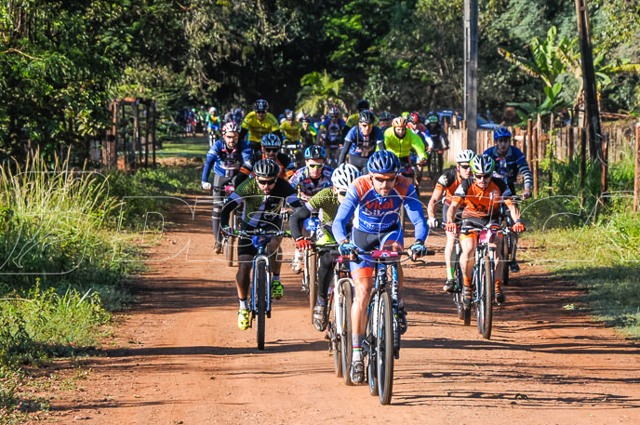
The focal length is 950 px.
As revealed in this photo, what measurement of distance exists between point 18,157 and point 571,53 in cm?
2746

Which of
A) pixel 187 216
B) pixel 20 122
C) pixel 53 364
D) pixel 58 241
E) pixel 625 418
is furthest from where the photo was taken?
pixel 187 216

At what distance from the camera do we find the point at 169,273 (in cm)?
1447

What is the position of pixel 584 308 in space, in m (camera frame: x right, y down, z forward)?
(3.33, 1.21, 11.92)

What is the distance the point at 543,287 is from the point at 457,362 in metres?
4.67

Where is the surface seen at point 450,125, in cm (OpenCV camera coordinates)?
(639, -428, 4640)

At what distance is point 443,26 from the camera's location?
1862 inches

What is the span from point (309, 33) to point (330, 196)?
41922 mm

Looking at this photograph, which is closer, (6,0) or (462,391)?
(462,391)

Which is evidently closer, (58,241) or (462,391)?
(462,391)

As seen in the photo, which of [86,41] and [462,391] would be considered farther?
[86,41]

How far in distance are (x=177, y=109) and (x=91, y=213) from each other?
34492 mm

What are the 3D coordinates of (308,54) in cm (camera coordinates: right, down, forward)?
(-63, -861, 5180)

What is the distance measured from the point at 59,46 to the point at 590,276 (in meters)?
9.69

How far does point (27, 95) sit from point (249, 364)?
8642 mm

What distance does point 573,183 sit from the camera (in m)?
19.4

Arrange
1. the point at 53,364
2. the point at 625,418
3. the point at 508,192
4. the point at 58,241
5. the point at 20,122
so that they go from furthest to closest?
1. the point at 20,122
2. the point at 58,241
3. the point at 508,192
4. the point at 53,364
5. the point at 625,418

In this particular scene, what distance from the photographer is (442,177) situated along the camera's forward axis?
10927 mm

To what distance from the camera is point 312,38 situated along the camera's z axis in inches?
2015

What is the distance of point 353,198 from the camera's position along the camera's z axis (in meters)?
8.06

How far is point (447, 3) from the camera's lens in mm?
46048

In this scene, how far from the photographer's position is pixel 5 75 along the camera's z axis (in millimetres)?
14829

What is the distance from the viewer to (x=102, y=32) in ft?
61.8
